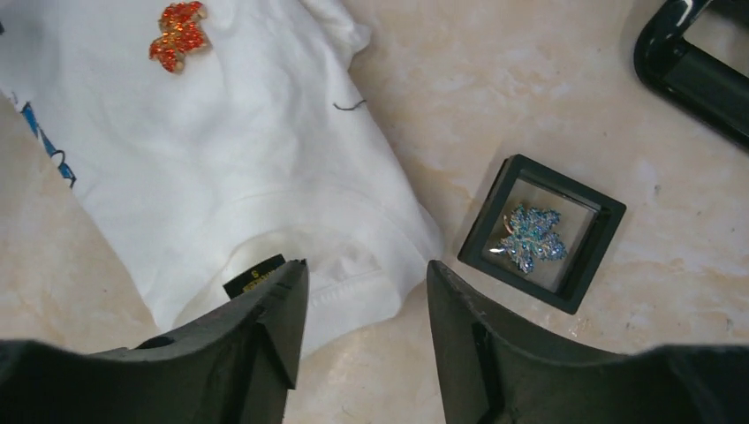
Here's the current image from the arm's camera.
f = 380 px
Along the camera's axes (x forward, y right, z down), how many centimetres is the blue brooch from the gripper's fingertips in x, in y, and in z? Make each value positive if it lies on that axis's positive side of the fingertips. 7.3, 9.6, -0.5
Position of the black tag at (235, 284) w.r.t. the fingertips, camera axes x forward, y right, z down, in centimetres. 7.9, -7.9, 2.2
